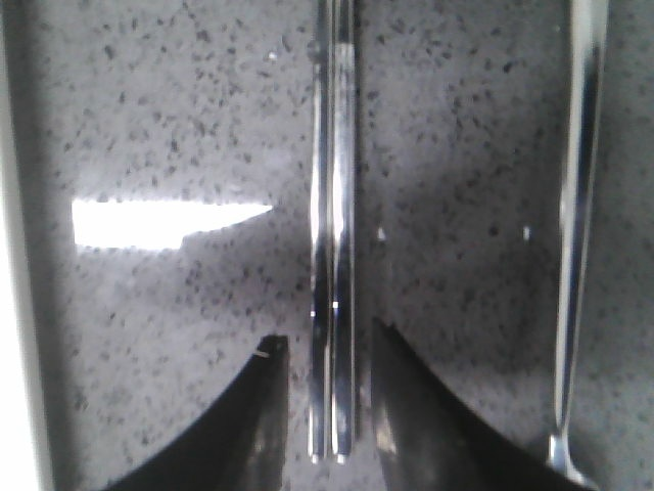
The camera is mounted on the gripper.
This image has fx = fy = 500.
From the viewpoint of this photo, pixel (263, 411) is 8.1 centimeters away.
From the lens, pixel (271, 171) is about 13.4 centimeters away.
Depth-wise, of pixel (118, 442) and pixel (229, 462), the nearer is pixel (229, 462).
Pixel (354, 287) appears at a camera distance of 13.9 centimeters.
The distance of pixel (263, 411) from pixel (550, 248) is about 9.2 centimeters.
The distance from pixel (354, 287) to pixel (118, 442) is 8.7 centimeters.
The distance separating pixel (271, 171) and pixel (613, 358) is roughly 10.8 centimeters.
